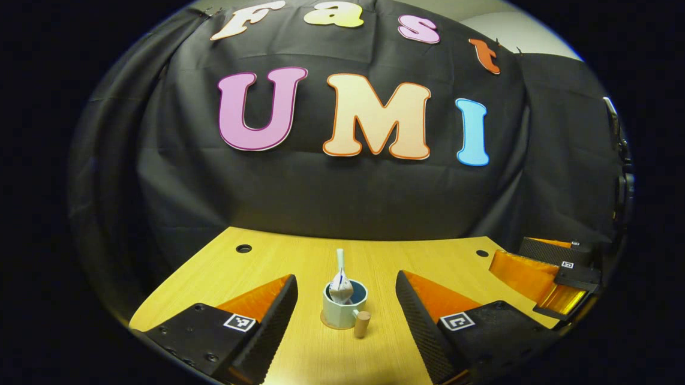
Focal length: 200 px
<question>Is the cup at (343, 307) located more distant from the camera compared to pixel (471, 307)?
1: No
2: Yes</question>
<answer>2</answer>
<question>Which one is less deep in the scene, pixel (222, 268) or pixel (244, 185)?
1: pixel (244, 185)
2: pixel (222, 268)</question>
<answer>2</answer>
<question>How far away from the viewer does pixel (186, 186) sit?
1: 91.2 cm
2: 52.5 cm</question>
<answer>2</answer>
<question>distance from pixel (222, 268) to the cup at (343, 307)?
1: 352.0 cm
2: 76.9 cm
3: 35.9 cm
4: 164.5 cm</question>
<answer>3</answer>
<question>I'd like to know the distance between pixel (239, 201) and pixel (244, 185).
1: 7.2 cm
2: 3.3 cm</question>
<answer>1</answer>
